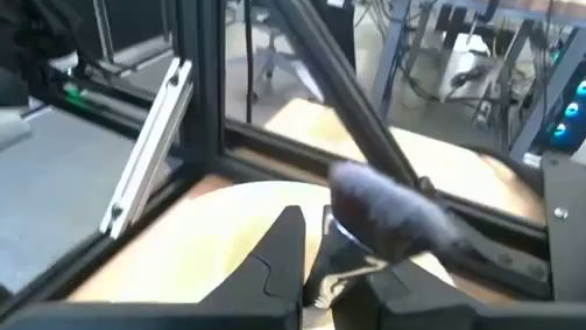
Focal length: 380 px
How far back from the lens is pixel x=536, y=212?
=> Somewhere near 33.8 cm.
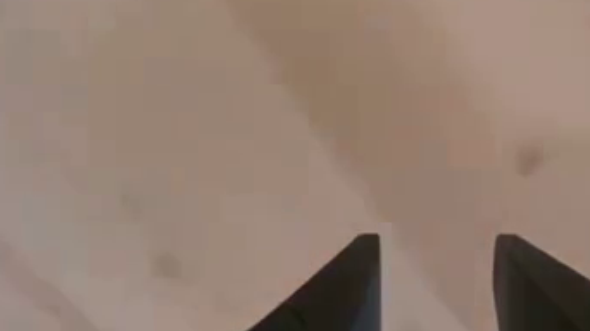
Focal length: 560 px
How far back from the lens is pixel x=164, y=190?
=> Somewhere near 17.8 cm.
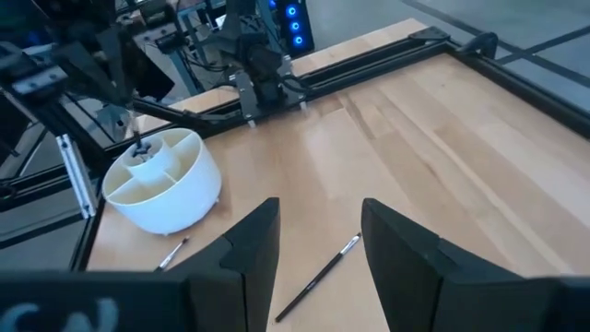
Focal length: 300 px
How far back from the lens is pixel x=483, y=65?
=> Somewhere near 52.7 cm.
